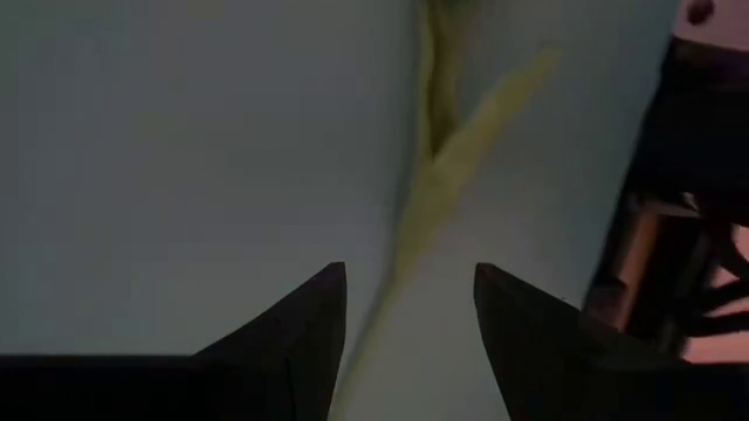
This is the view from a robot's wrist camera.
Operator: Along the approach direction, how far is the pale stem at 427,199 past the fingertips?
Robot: 2.0 in
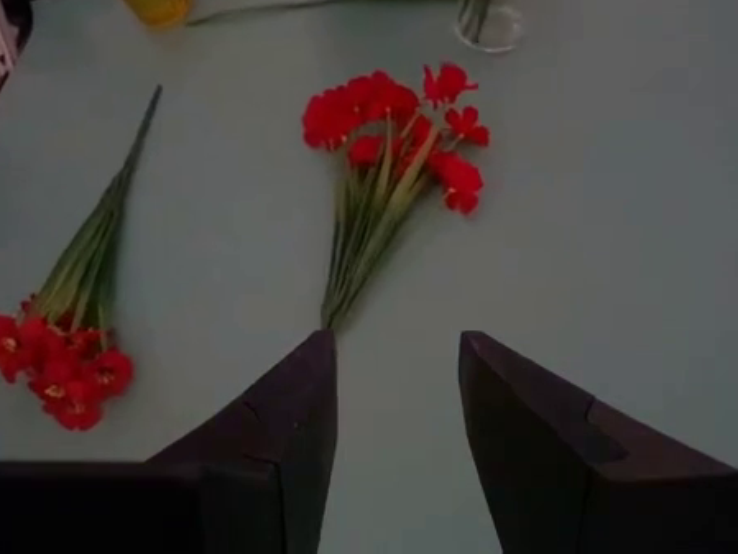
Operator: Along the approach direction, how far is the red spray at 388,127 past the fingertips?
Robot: 10.6 in
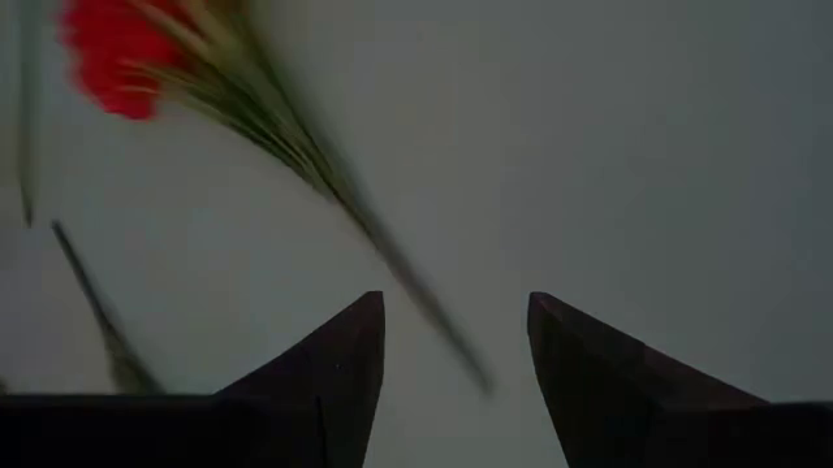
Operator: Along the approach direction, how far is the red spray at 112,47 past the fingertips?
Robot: 5.7 in
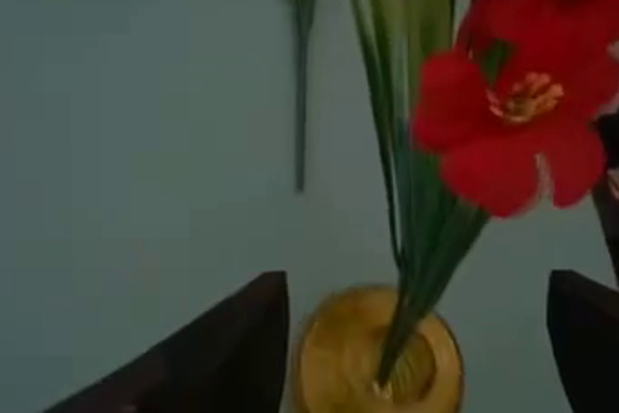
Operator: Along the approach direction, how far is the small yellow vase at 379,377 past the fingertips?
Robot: 3.1 in
